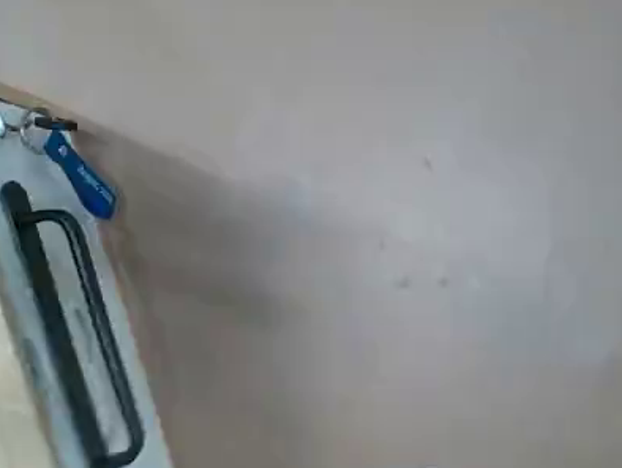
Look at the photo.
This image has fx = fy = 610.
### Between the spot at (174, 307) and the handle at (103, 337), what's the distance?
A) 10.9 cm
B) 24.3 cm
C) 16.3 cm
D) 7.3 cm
C)

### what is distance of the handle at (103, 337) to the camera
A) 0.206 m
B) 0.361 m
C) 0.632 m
B)

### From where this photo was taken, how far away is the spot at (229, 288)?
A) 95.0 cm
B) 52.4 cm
B)

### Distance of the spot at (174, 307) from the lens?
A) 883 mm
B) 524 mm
B)

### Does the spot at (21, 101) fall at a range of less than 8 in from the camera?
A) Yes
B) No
B)

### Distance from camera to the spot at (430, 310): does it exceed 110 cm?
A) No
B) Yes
A)

